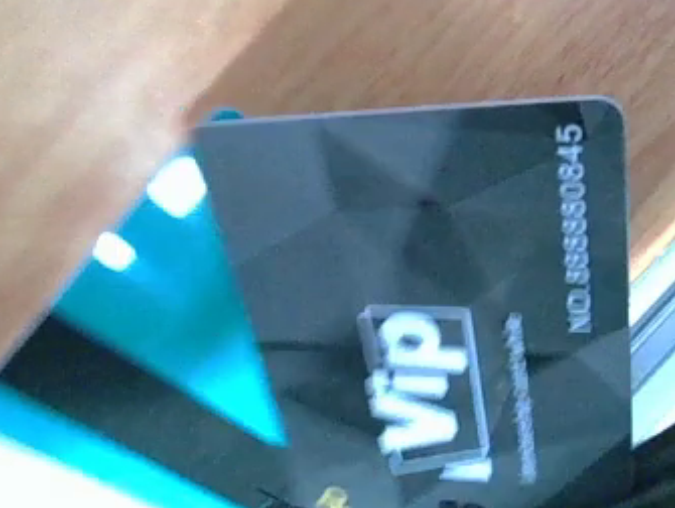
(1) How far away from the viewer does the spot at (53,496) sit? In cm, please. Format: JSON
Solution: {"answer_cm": 11.3}
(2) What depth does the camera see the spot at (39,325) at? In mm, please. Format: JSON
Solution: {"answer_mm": 103}
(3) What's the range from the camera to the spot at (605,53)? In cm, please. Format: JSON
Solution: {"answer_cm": 13.3}
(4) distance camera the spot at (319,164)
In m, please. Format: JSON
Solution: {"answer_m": 0.098}
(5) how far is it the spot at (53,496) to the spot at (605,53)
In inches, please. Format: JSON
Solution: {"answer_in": 4.4}
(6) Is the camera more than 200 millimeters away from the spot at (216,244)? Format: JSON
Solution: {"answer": false}
